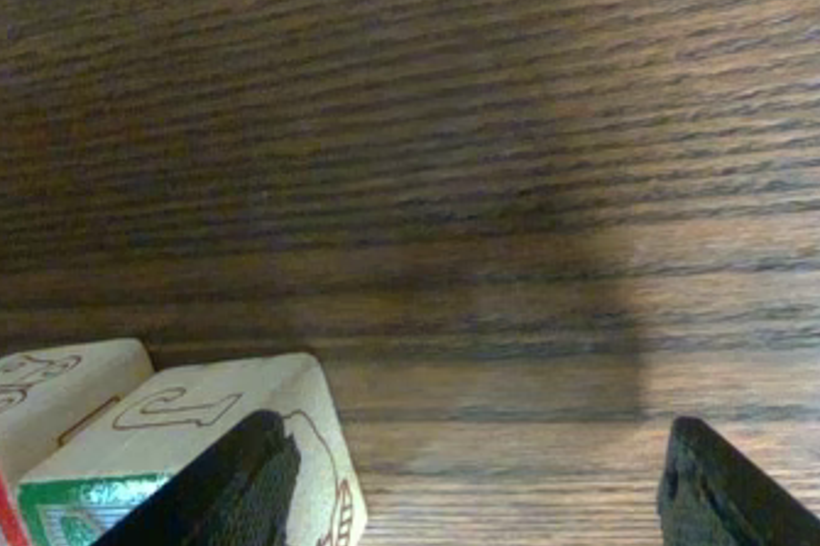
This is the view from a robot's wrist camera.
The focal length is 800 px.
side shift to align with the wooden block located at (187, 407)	3.9 centimeters to the left
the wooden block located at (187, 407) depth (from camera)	11.0 centimeters
